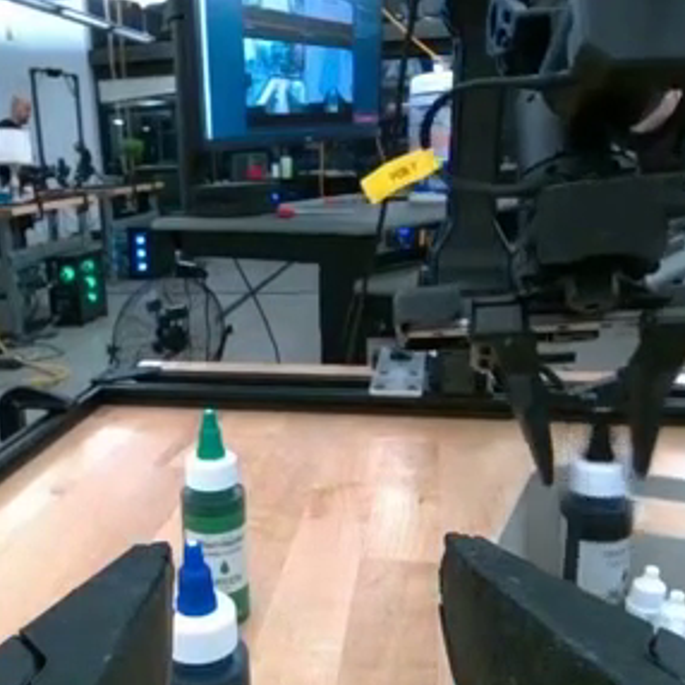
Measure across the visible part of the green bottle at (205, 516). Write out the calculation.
True size ≈ 3.3 cm
Edges: (182, 517), (244, 515)
Size in pixels = sqrt((244 - 182)^2 + (517 - 515)^2) = 62 px
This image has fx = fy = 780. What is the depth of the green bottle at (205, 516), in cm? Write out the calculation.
Depth = focal length * true size / size in pixels = 780 * 3.3 / 62 = 41.5 cm
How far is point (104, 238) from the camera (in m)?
5.002
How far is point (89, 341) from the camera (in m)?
4.554
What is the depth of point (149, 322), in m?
3.560
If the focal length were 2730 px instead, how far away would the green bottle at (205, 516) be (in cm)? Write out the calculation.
Depth = focal length * true size / size in pixels = 2730 * 3.3 / 62 = 145.3 cm
